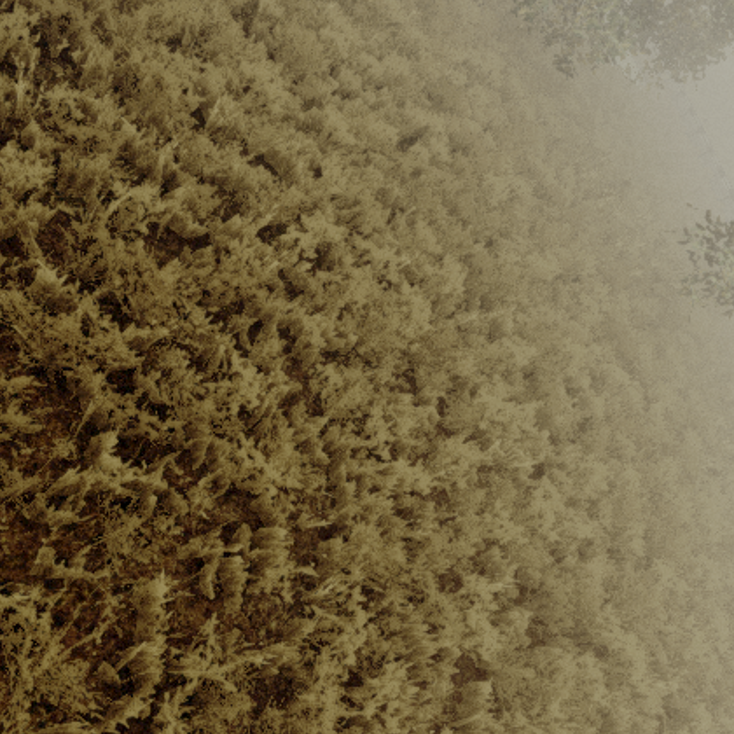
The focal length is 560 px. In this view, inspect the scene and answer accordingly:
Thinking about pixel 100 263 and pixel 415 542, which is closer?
pixel 100 263

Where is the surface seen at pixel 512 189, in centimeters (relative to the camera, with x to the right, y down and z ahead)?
(286, -344, 1046)

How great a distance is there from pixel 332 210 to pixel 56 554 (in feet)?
14.5

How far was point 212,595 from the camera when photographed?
4014mm

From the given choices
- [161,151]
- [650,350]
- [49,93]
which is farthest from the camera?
[650,350]

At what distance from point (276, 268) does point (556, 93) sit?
12791 millimetres

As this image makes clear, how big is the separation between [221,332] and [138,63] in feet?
8.32

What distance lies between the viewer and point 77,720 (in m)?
3.55

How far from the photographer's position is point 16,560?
12.1 ft

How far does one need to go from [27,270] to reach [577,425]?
7.55 m

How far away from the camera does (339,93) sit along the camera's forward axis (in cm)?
808

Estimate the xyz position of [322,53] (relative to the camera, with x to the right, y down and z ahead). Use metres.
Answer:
(-0.55, -4.14, 7.35)

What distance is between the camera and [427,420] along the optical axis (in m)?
6.15

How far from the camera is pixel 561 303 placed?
32.5 ft

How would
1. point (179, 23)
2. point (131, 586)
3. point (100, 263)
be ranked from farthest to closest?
point (179, 23) > point (100, 263) > point (131, 586)

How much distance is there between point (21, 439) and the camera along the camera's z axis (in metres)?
3.97

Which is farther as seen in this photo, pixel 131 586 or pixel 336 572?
pixel 336 572

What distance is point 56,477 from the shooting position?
399 cm

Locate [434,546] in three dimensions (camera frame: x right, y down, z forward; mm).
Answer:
(675, 1710, 5375)

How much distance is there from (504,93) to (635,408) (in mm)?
7693

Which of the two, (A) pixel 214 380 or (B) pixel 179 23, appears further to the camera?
(B) pixel 179 23

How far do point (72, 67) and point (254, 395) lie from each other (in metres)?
3.60

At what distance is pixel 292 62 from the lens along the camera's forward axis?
7.37 m
